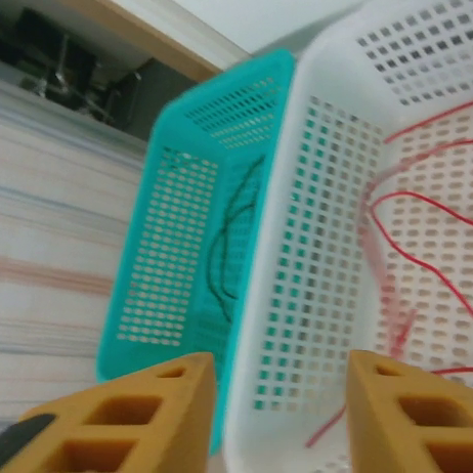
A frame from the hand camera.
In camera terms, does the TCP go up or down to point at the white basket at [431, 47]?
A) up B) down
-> A
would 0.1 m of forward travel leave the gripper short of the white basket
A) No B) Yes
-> B
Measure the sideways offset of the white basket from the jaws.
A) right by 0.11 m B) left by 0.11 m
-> A
